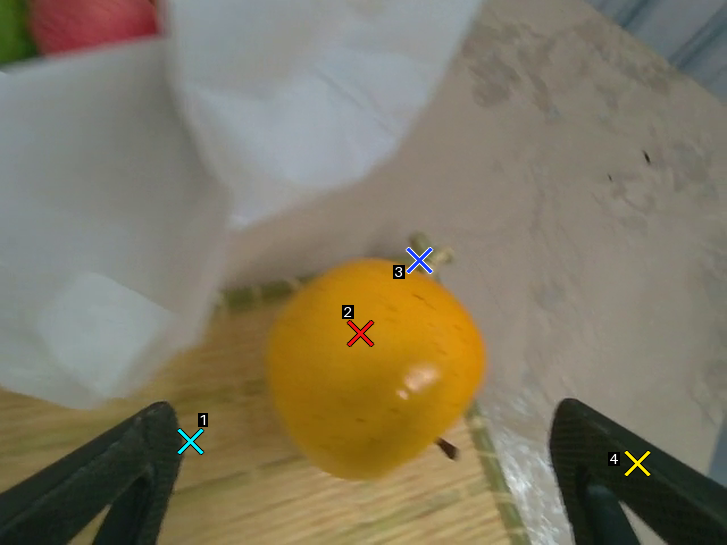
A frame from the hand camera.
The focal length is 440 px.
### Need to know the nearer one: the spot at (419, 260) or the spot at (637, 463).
spot at (637, 463)

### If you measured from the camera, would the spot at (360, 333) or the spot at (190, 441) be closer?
spot at (360, 333)

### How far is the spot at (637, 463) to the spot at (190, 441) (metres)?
0.161

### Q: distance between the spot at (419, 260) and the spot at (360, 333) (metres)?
0.085

